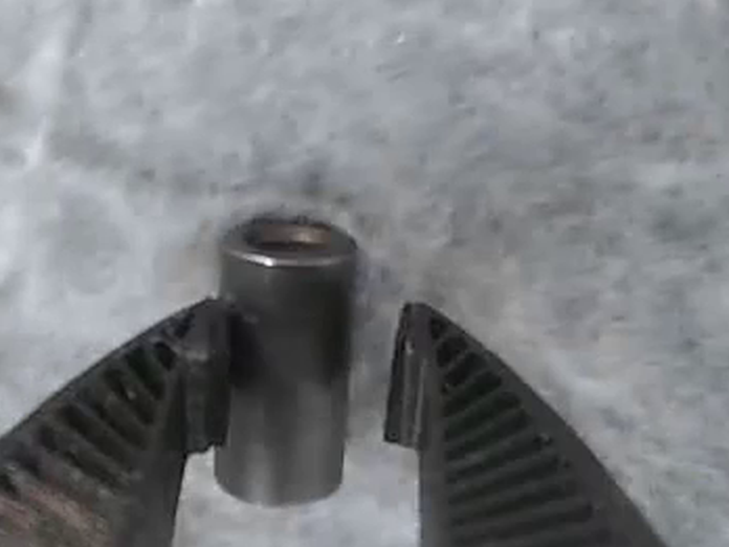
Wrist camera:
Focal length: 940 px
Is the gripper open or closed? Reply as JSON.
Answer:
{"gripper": "open"}
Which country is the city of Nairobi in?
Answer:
Kenya
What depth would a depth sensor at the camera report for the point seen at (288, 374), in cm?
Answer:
11.9
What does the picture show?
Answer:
A shiny metal cylinder with a hollow top stands between two dark, ribbed gripper fingers on a mottled grey surface.
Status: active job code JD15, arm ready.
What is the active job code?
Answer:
JD15
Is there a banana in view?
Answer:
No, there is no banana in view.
